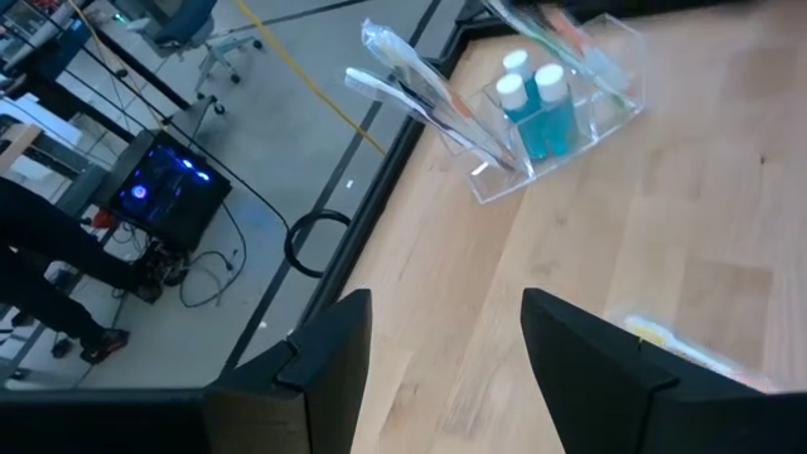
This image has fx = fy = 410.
To line the gripper up with the white cap at (x=552, y=88) in its own frame, it must move 5 centimetres up.
The left/right gap between the gripper fingers and the white cap at (x=552, y=88) measures 11 centimetres to the right.
Projected onto the approach axis, the distance from the fingertips to the white cap at (x=552, y=88) comes to 26 centimetres.
